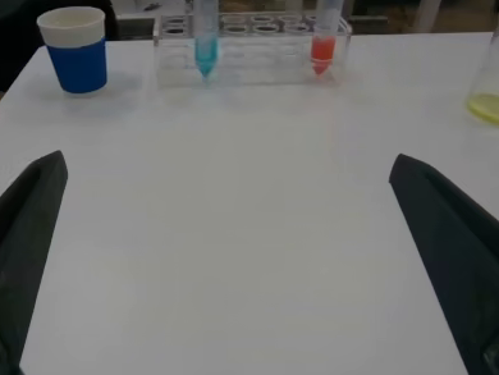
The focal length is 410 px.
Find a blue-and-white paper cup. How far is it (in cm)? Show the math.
Pixel: (79, 44)
Opposite edges: (70, 8), (74, 92)
Apparent size = √((74 − 70)² + (92 − 8)²) = 84 px
Physical size ≈ 10.2 cm
Depth = focal length × physical size / apparent size = 410 × 10.2 / 84 = 49.8 cm
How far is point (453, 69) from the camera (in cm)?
55.7
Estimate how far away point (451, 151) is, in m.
0.418
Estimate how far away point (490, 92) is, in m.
0.438
